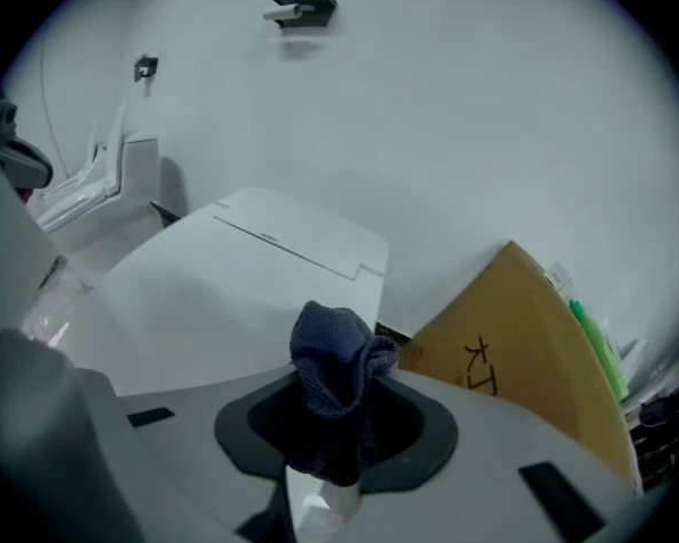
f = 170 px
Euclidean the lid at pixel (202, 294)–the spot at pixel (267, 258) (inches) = 4.2
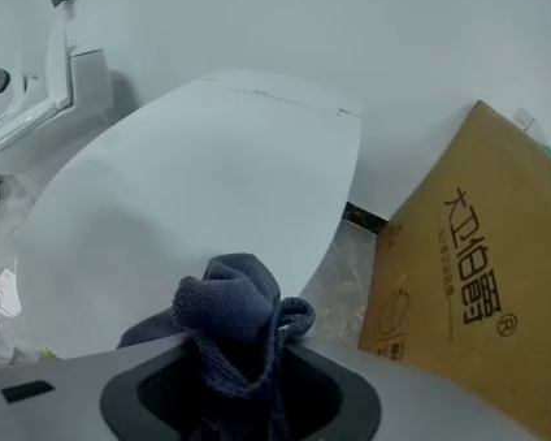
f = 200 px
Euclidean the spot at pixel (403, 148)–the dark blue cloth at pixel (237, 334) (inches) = 30.2
